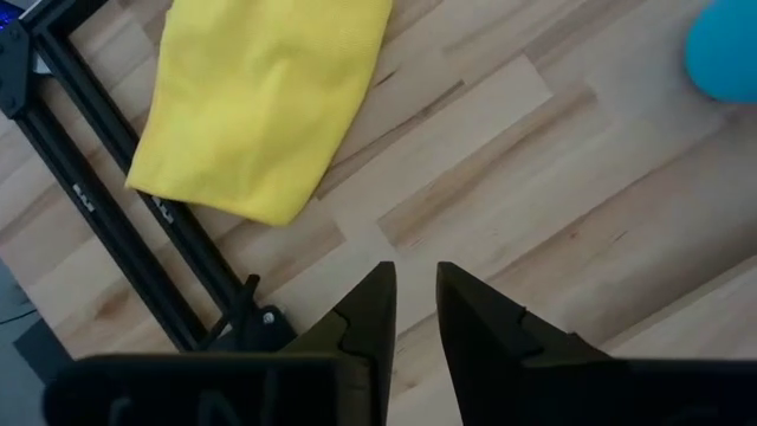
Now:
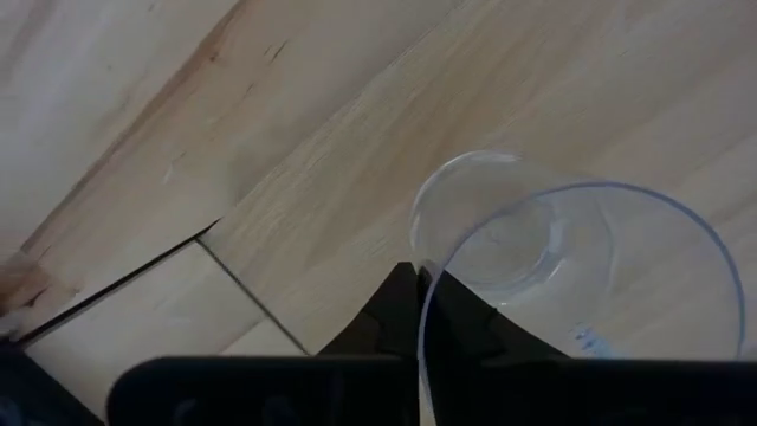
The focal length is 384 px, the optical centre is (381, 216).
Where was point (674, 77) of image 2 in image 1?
out of view
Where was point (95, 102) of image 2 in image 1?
[477, 253]
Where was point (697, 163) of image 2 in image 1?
out of view
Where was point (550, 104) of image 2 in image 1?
out of view
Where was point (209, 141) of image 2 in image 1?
[556, 286]
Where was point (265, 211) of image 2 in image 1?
[644, 346]
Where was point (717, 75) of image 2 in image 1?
out of view
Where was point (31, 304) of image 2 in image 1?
hidden
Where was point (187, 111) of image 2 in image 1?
[544, 266]
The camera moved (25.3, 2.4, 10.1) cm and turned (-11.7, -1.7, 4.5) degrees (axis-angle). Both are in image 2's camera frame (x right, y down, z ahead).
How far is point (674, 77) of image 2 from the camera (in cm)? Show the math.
Match in image 1: out of view, so can't triangulate
Depth by eye ≈ 14.1 cm
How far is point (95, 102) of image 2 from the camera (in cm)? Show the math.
Match in image 1: (477, 253)
Lens distortion: small
Corrected for the turn = (477, 253) rotated by (11.7, 1.7, -4.5) degrees = (489, 166)
Disparity in x = 489 − 95 = 394 px
Pixels from centre = 489 − 381 = 108 px
Depth = (focal length × move right − pixels from centre × move ahead) ÷ disparity = (384 × 25.3 − 108 × 10.1) ÷ 394 = (9715.2 − 1090.8) ÷ 394 = 8624.4 ÷ 394 = 21.9 cm
